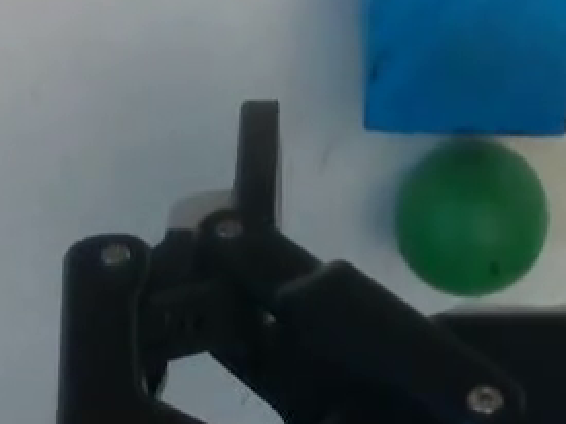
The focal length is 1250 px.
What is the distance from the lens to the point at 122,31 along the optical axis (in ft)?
1.130

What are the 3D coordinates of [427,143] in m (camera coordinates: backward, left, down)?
(-0.360, -0.041, -0.020)

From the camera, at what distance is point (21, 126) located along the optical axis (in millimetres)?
363

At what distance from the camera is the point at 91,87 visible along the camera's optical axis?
1.164 feet

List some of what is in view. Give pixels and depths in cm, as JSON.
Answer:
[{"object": "small green ball", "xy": [472, 215], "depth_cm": 33.1}]

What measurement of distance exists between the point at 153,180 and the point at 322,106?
0.183 feet

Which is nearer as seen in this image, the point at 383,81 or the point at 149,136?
the point at 383,81

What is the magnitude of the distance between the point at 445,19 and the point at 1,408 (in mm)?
227

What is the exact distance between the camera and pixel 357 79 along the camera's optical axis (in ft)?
1.146

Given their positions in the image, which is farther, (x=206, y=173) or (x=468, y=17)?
(x=206, y=173)

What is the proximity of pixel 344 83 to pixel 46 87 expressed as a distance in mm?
83

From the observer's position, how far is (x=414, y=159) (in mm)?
363

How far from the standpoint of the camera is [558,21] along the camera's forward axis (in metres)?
0.277

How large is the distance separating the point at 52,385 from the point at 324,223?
0.373 feet

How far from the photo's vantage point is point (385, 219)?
376mm

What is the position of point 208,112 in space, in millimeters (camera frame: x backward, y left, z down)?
(-357, 21, -28)

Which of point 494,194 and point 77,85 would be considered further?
point 77,85

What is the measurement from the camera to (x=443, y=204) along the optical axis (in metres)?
0.333
